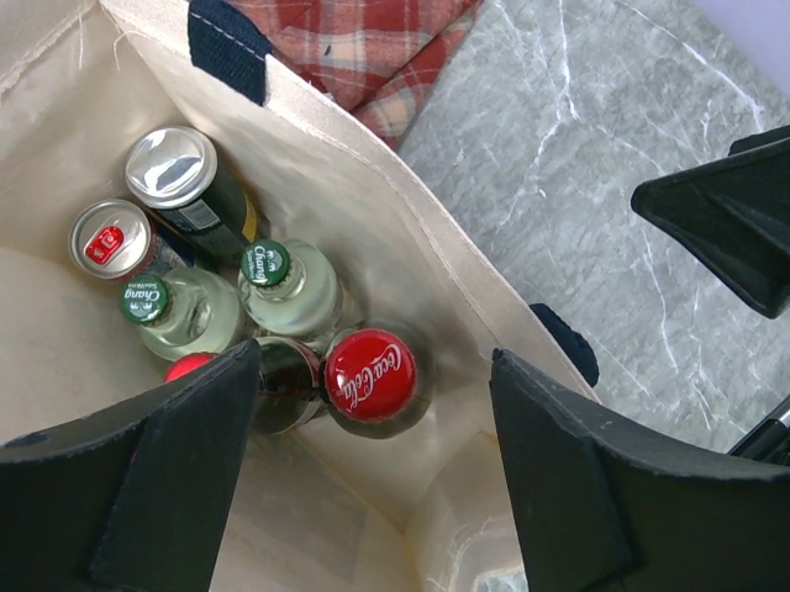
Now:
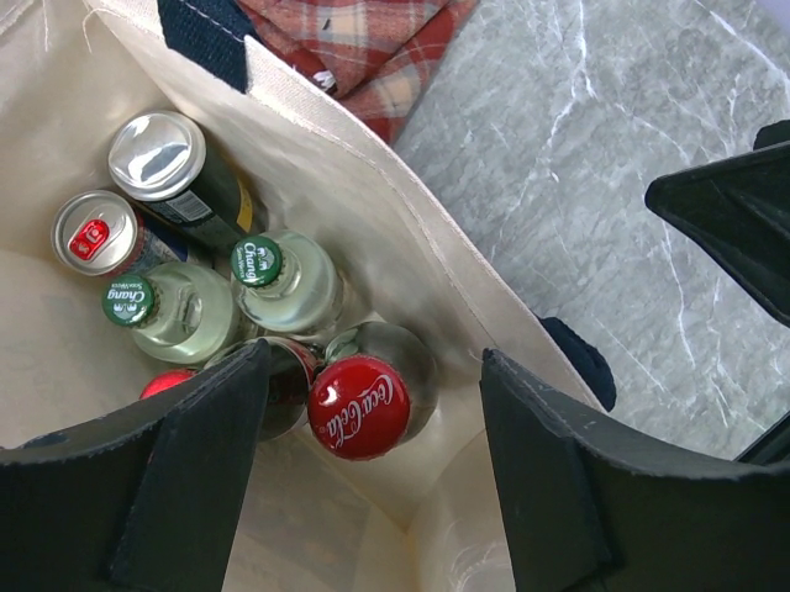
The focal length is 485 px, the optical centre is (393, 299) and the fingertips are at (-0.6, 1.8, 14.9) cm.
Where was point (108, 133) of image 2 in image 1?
[125, 146]
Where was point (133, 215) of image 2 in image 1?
[147, 222]
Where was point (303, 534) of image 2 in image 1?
[306, 527]
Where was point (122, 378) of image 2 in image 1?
[133, 374]
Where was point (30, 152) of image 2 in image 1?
[55, 161]
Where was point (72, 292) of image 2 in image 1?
[87, 295]
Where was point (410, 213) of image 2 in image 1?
[411, 214]
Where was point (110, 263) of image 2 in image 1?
[123, 267]
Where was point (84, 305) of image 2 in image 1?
[98, 307]
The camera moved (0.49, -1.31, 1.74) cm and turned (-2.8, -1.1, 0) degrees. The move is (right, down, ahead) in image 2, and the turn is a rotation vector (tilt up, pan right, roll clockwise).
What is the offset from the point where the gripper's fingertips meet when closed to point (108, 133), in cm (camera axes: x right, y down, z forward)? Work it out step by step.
Match in image 1: (125, 146)
Lens distortion: small
Corrected for the turn = (125, 146) rotated by (2.8, 1.1, 0) degrees = (133, 121)
Shift in x = 133 - 108 = 25 px
Pixels from centre = 133 - 393 = -260 px
Depth = (focal length × move right - pixels from centre × move ahead) / shift = (485 × 0.49 - (-260) × 1.74) / 25 = (237.65 - (-452.4)) / 25 = 690.05 / 25 = 27.6 cm
Right of the camera ≈ -16.5 cm
Down from the camera ≈ -9.5 cm
Offset = (right, down, depth) - fingertips = (-16.5, -9.5, 27.6) - (-0.6, 1.8, 14.9) = (-15.9, -11.3, 12.7) cm
Between the fingers? no
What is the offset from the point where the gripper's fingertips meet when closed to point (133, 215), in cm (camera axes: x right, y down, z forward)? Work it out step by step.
Match in image 1: (147, 222)
Lens distortion: small
Corrected for the turn = (147, 222) rotated by (2.8, 1.1, 0) degrees = (156, 198)
Shift in x = 156 - 133 = 23 px
Pixels from centre = 156 - 393 = -237 px
Depth = (focal length × move right - pixels from centre × move ahead) / shift = (485 × 0.49 - (-237) × 1.74) / 23 = (237.65 - (-412.38)) / 23 = 650.03 / 23 = 28.3 cm
Right of the camera ≈ -15.3 cm
Down from the camera ≈ -5.0 cm
Offset = (right, down, depth) - fingertips = (-15.3, -5.0, 28.3) - (-0.6, 1.8, 14.9) = (-14.7, -6.8, 13.4) cm
Between the fingers? no
